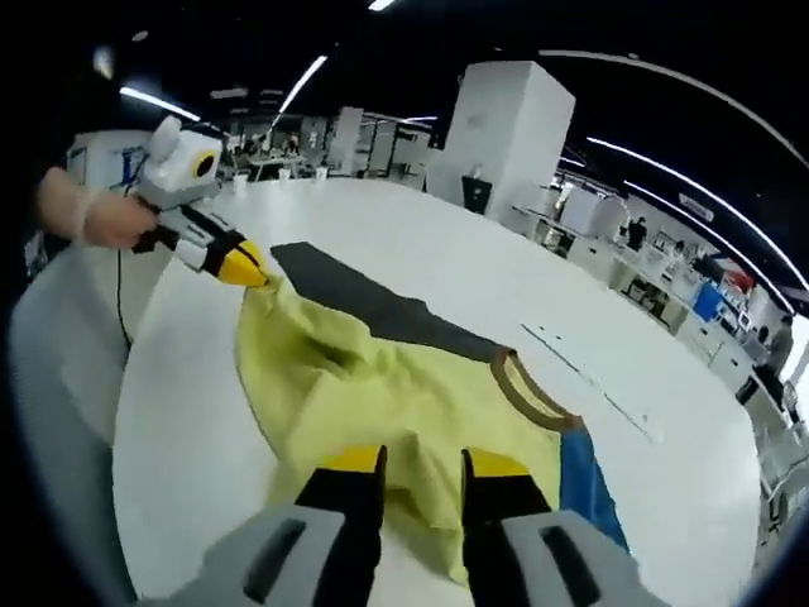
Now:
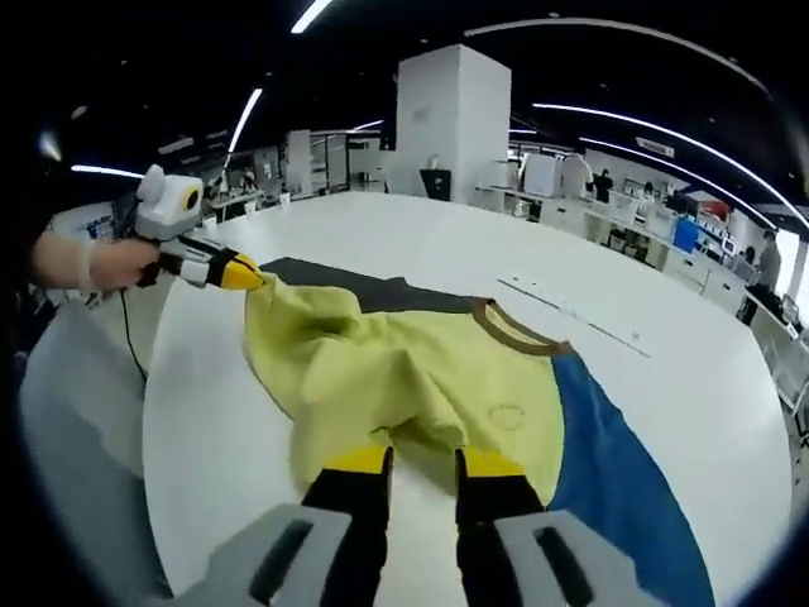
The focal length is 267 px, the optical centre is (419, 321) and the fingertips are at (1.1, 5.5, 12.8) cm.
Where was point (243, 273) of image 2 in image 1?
[245, 267]
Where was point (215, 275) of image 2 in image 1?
[213, 261]
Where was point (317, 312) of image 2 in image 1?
[321, 337]
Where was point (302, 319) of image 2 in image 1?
[304, 338]
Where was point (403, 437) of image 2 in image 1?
[394, 504]
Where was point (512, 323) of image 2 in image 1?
[530, 383]
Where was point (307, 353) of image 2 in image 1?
[304, 381]
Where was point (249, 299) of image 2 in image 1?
[248, 296]
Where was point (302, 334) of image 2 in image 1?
[304, 350]
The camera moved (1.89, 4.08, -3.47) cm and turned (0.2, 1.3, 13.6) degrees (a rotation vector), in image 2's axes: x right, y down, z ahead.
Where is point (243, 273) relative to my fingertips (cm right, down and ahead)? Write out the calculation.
Same point in image 1: (245, 267)
Lens distortion: too large to triangulate
Depth ≈ 23.3 cm
Right of the camera ≈ -18.5 cm
Down from the camera ≈ -5.1 cm
From the fingertips = (right, down, depth) − fingertips = (-18.5, -5.1, 23.3) − (1.1, 5.5, 12.8) = (-19.6, -10.6, 10.5) cm
Between the fingers? no
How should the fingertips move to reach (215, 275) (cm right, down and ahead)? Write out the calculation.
Same point in image 1: (213, 261)
Lens distortion: too large to triangulate
Depth ≈ 21.3 cm
Right of the camera ≈ -21.0 cm
Down from the camera ≈ -4.8 cm
From the fingertips = (right, down, depth) − fingertips = (-21.0, -4.8, 21.3) − (1.1, 5.5, 12.8) = (-22.1, -10.3, 8.5) cm
Between the fingers? no
